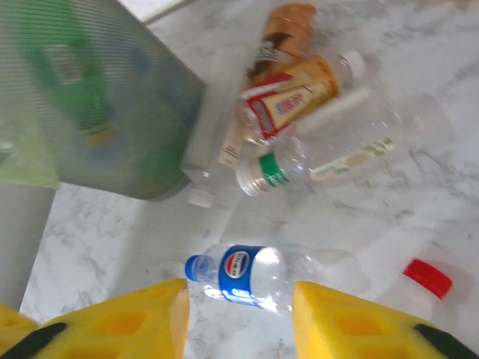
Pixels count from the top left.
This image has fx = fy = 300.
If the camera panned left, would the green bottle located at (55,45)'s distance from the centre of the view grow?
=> no
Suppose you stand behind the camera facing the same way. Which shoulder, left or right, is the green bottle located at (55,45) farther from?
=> right
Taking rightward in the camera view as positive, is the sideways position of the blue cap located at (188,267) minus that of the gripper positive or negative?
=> negative
